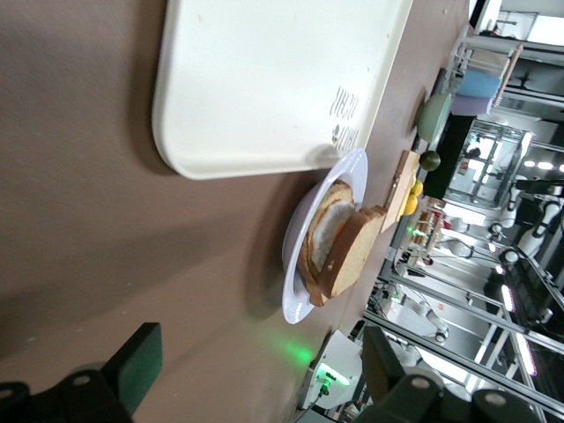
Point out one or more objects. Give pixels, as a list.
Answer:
- plate [296, 299]

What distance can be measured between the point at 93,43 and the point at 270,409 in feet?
2.029

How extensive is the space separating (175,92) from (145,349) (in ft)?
0.389

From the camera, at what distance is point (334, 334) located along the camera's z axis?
0.878m

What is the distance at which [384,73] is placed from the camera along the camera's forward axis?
1.494ft

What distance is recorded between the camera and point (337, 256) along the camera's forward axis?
0.366m

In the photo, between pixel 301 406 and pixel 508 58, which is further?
pixel 508 58

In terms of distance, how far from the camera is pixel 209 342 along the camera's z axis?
0.301 metres

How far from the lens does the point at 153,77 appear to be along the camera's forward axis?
0.512 ft

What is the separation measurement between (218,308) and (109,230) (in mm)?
151

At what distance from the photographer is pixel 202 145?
0.654 ft

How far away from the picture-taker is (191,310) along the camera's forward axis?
25.6 centimetres

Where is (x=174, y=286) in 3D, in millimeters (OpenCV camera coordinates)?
(-73, 47, 226)

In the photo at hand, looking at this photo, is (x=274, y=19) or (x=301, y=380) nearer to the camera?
(x=274, y=19)

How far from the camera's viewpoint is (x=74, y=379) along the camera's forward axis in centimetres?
10.5

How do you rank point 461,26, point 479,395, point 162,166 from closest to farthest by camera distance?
point 479,395
point 162,166
point 461,26

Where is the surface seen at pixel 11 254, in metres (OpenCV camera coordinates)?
(-0.104, 0.015, 0.129)
